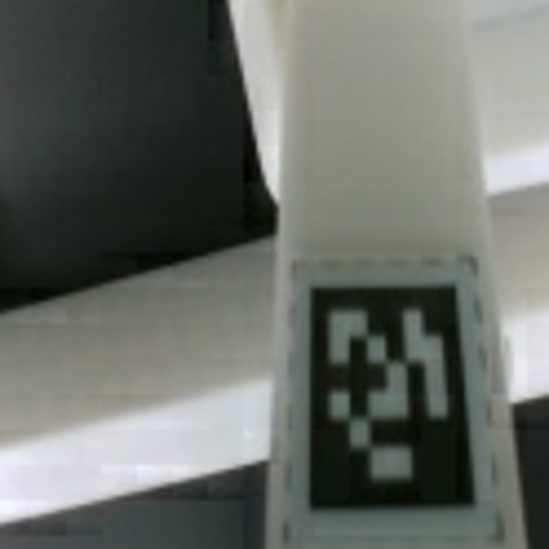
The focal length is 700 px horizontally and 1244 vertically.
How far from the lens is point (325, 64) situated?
11.5 centimetres

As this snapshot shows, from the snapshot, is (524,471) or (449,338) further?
(524,471)

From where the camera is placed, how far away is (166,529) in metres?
0.28

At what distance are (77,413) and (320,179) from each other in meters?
0.12

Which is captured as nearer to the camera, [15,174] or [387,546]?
[387,546]

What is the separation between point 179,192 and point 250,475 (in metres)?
0.08

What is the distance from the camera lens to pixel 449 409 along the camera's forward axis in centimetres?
8.9

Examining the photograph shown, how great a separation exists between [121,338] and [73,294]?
2.3 centimetres

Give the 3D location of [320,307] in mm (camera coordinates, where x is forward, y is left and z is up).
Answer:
(96, -6, -3)

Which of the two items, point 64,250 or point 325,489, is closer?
point 325,489

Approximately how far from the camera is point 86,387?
0.668 ft

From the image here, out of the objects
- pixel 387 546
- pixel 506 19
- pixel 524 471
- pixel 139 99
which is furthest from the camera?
pixel 524 471

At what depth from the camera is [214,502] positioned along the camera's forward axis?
0.27m

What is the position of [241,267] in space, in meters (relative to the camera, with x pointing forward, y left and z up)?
(0.203, 0.009, 0.001)

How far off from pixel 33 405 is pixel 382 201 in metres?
0.14

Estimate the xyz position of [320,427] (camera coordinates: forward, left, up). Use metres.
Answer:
(0.089, -0.006, -0.011)

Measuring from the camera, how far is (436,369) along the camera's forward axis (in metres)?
0.09

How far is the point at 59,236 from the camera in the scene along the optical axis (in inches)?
8.32

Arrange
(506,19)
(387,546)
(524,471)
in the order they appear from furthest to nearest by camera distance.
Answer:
(524,471)
(506,19)
(387,546)

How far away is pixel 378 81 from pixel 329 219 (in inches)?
0.74

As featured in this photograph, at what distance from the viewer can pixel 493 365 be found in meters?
0.09

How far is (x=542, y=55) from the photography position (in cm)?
16.2

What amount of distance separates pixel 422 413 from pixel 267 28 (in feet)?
0.24
